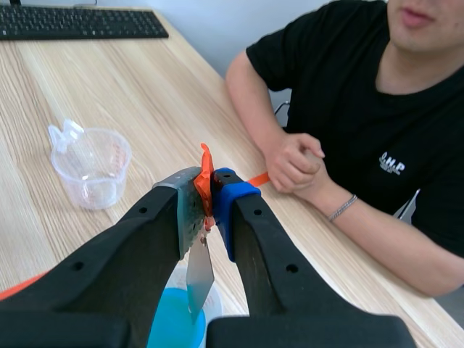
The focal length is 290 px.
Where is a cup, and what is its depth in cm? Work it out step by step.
Position in the image: (90, 157)
Edge pixels: (77, 205), (92, 127)
Span in the image = sqrt((92 - 77)**2 + (205 - 127)**2) = 79 px
Physical span ~ 10.9 cm
Depth = focal length * physical span / span in the image = 290 * 10.9 / 79 = 40.0 cm
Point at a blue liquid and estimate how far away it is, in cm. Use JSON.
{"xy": [172, 329], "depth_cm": 33.0}
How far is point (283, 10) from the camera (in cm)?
80.7
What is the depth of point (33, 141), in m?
0.446
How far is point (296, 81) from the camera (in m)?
0.630
